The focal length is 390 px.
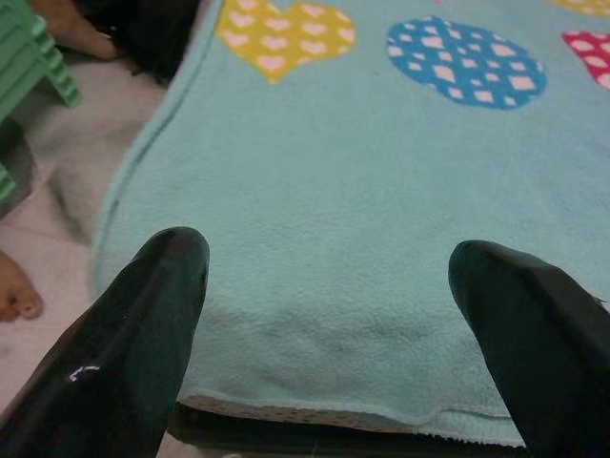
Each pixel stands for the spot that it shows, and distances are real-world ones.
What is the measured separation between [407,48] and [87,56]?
884 millimetres

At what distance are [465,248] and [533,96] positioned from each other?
0.270 m

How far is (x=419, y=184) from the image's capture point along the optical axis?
234 millimetres

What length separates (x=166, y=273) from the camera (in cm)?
7.5

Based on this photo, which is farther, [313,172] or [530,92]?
[530,92]

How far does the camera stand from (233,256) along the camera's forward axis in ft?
0.628

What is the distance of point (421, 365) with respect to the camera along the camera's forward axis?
0.187 m

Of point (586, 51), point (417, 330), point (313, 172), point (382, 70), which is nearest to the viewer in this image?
point (417, 330)

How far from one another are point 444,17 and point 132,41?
72.3cm

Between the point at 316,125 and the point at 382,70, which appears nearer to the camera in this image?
the point at 316,125

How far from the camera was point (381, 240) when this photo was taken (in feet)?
0.681

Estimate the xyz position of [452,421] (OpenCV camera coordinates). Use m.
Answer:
(0.073, 0.098, 0.197)

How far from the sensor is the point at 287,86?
10.92 inches

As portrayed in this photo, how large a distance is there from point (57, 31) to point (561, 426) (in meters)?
1.026

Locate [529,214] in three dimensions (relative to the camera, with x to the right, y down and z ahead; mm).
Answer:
(131, -9, 230)

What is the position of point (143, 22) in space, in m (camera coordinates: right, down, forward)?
(-0.335, -0.417, 0.779)

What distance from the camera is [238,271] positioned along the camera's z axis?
187 mm

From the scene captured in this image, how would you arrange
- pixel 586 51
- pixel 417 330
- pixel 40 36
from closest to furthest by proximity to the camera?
pixel 417 330
pixel 586 51
pixel 40 36

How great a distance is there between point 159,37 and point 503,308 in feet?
2.896

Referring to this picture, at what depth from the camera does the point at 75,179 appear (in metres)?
0.759

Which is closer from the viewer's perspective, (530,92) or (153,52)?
(530,92)

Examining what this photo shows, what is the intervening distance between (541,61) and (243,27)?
0.850 feet

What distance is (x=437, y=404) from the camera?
0.627ft
